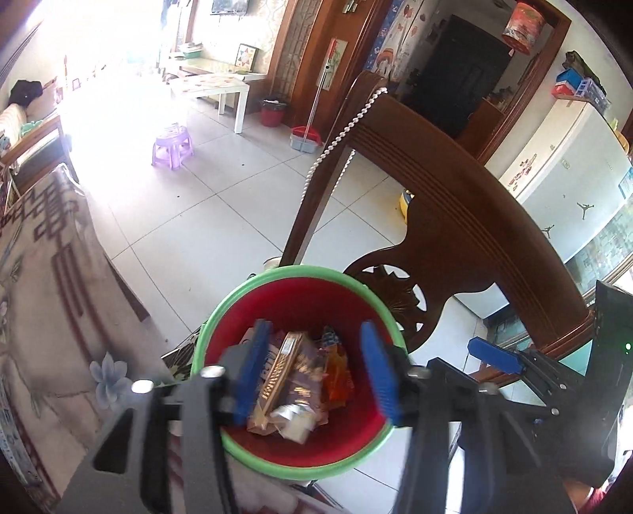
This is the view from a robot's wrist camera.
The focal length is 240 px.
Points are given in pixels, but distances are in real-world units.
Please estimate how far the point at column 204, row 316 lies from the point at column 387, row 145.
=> About 92.8 cm apart.
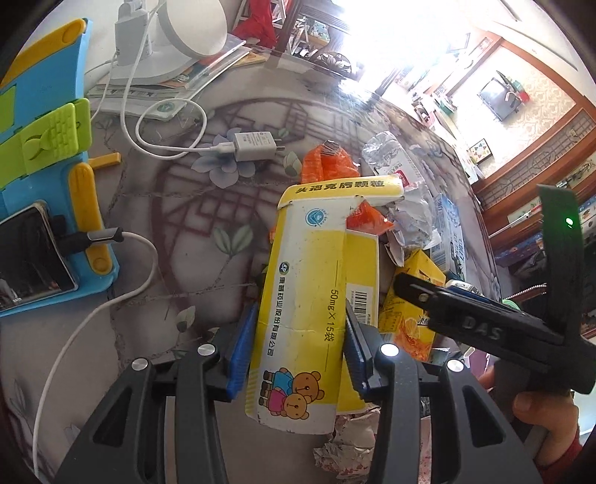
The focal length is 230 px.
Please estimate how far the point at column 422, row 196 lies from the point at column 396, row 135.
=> About 23.9 cm apart.
